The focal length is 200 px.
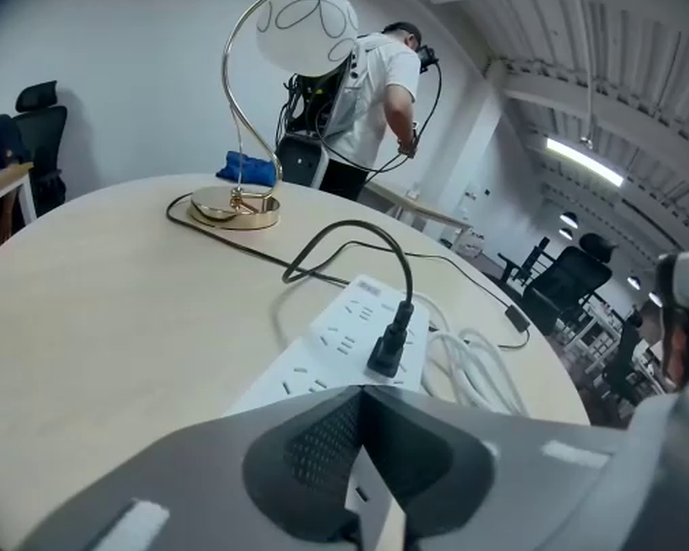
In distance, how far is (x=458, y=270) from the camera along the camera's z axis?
43.7cm

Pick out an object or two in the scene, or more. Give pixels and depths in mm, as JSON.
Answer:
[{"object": "power strip", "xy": [330, 339], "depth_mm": 132}]

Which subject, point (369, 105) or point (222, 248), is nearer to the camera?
point (222, 248)

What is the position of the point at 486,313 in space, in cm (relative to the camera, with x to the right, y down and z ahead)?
(24.1, 6.3, 29.8)

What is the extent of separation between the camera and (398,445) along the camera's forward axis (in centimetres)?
6.9

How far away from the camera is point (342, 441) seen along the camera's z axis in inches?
3.14

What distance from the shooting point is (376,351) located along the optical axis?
0.133m

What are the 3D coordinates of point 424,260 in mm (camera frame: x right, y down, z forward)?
(165, -33, 408)

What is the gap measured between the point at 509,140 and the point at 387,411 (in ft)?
13.983

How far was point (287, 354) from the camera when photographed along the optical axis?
0.114m

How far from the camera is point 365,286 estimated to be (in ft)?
0.659

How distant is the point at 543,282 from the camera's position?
3.218 ft

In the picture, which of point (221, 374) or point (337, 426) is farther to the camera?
point (221, 374)

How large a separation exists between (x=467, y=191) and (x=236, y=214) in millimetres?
3297

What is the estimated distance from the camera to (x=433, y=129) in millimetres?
1875

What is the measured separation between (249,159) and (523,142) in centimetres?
451.1

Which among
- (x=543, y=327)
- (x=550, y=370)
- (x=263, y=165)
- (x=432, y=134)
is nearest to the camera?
(x=550, y=370)

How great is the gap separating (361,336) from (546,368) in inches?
12.67
